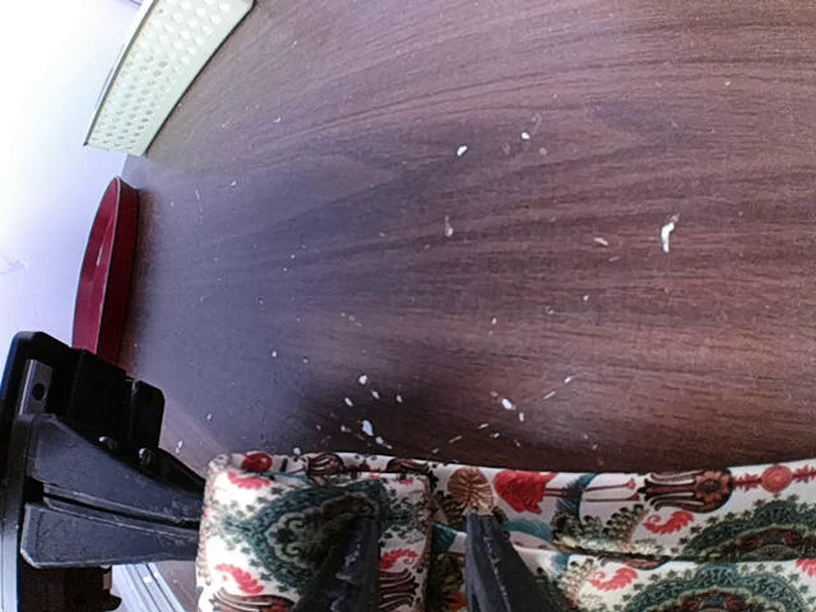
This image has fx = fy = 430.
Would the gripper have to move left or right to meet the cloth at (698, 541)?
right
